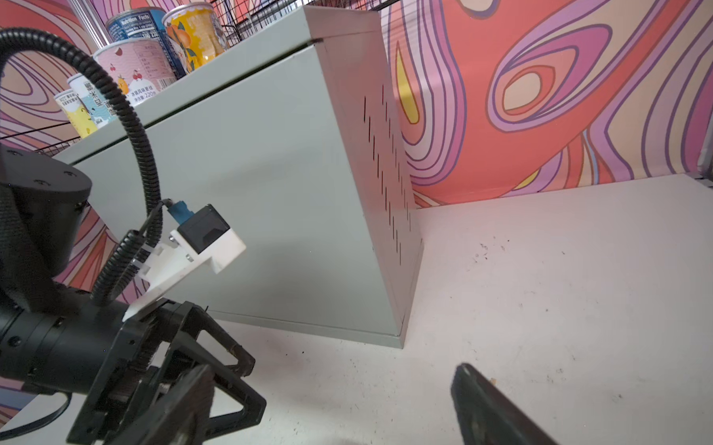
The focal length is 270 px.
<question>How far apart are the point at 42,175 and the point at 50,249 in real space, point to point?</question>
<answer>around 4.1 cm</answer>
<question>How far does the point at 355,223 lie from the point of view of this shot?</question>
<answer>around 27.1 cm</answer>
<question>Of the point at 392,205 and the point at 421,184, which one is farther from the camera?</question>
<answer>the point at 421,184</answer>
